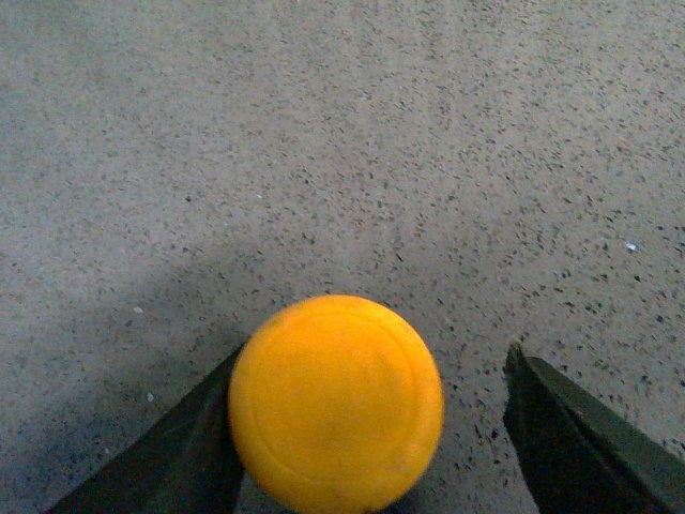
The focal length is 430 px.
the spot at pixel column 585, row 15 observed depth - 22.0 cm
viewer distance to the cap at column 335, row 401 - 7.3 cm
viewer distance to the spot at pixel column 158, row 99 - 25.1 cm
